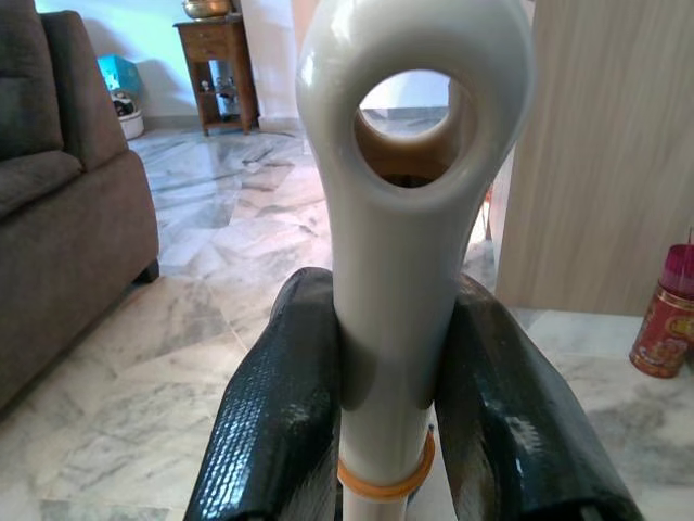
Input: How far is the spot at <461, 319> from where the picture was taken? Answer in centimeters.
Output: 7.8
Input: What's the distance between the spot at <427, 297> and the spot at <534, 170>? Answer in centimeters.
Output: 110.3
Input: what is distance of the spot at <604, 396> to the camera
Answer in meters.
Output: 0.994
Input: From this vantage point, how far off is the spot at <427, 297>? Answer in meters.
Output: 0.069
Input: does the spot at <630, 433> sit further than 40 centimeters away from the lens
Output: yes
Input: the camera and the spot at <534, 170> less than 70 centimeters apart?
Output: no
